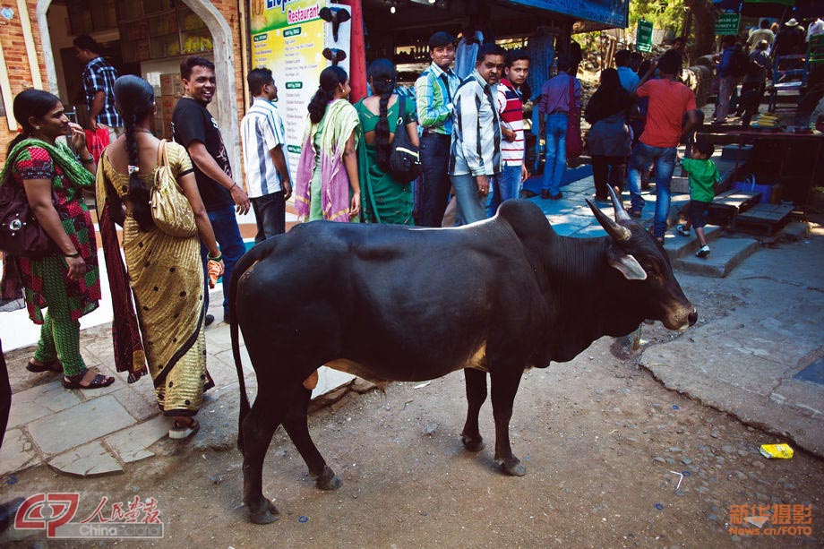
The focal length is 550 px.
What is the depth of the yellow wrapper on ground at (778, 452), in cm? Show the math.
Opposite edges: (759, 451), (794, 451)
True span: about 19.9 cm
Apparent span = 794 - 759 = 35 px
Distance from the camera = focal length * true span / apparent span = 550 * 19.9 / 35 = 312.7 cm
